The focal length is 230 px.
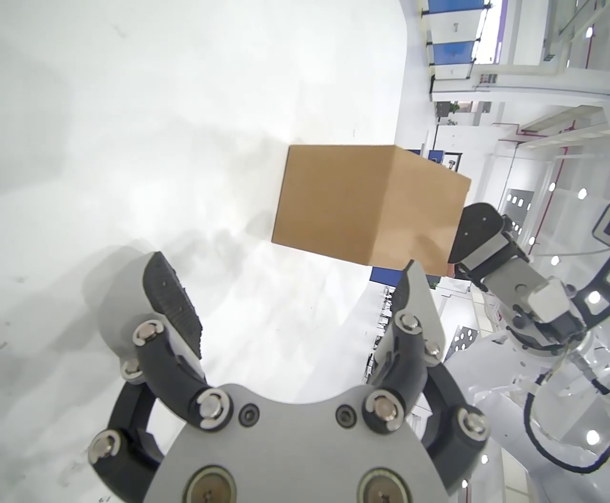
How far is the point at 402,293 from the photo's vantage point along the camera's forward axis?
0.336ft

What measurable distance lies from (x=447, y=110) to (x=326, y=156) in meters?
7.669

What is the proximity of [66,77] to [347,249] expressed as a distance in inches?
6.14

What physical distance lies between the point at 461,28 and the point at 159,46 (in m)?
6.034

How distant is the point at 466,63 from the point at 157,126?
6.810 m

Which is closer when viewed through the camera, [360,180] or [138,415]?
[138,415]

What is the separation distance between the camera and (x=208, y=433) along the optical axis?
0.178ft

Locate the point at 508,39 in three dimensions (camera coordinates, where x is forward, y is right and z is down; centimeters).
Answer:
(399.7, 430.0, -444.4)

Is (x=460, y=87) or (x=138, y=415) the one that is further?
(x=460, y=87)

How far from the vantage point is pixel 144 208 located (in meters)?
0.096

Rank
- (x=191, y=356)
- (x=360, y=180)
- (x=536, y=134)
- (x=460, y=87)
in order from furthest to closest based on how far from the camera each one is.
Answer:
1. (x=536, y=134)
2. (x=460, y=87)
3. (x=360, y=180)
4. (x=191, y=356)

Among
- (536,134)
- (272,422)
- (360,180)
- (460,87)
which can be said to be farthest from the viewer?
(536,134)

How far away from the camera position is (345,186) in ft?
0.528

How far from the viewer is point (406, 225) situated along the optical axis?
0.165m

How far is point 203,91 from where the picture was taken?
0.353ft

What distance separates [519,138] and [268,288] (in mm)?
8500

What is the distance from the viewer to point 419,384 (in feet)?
0.226

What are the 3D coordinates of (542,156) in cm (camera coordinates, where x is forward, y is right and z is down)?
(545.2, 645.1, -265.9)

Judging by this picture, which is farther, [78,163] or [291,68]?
[291,68]

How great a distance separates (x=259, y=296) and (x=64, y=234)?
135 mm

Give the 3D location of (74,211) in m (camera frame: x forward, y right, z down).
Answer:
(0.075, -0.077, -0.016)

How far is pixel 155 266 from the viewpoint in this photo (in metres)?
0.090

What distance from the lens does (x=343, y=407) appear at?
6.1 centimetres
